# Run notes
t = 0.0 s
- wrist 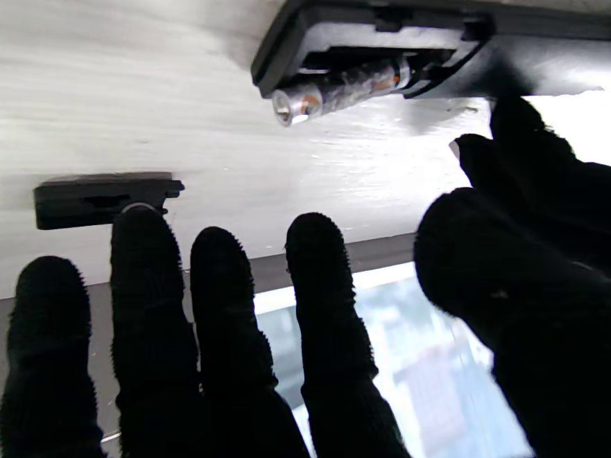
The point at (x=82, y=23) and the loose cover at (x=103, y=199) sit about 3.6 inches from each other.
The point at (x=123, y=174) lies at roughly 5.9 inches from the camera.
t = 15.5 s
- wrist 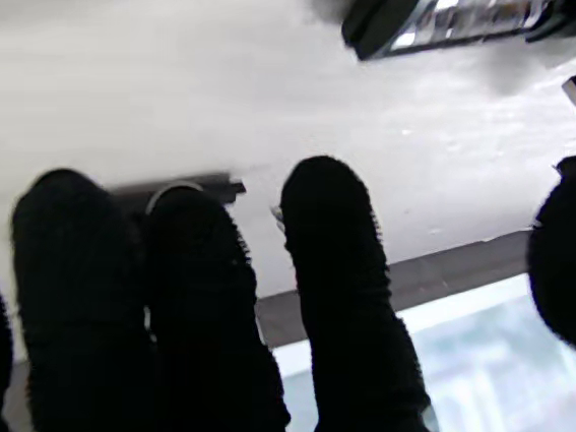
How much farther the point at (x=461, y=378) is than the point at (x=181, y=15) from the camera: 19.0 inches.
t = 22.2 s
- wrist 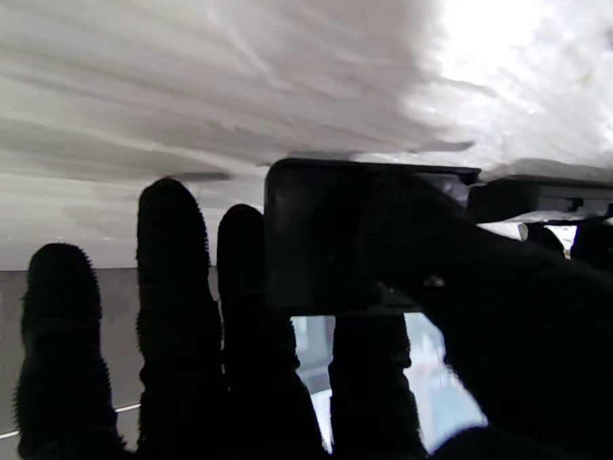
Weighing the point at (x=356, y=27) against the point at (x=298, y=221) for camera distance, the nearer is the point at (x=356, y=27).
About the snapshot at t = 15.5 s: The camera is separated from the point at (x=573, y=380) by 26.5 inches.
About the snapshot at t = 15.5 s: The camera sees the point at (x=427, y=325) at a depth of 23.5 inches.
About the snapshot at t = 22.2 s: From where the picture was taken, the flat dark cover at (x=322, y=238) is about 3.8 inches away.
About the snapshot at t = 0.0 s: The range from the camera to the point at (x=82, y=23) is 3.0 inches.
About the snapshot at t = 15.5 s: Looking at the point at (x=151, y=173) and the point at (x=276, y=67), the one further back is the point at (x=151, y=173).
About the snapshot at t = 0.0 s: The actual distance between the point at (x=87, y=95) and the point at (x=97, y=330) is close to 13.1 inches.
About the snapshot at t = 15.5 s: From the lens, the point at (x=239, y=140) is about 6.7 inches away.
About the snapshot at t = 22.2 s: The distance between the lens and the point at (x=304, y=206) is 3.7 inches.
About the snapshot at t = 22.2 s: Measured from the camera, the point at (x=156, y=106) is 2.4 inches away.
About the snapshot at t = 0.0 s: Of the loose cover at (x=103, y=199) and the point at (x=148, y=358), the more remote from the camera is the loose cover at (x=103, y=199).
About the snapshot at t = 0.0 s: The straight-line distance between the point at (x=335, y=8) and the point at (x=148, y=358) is 3.4 inches.
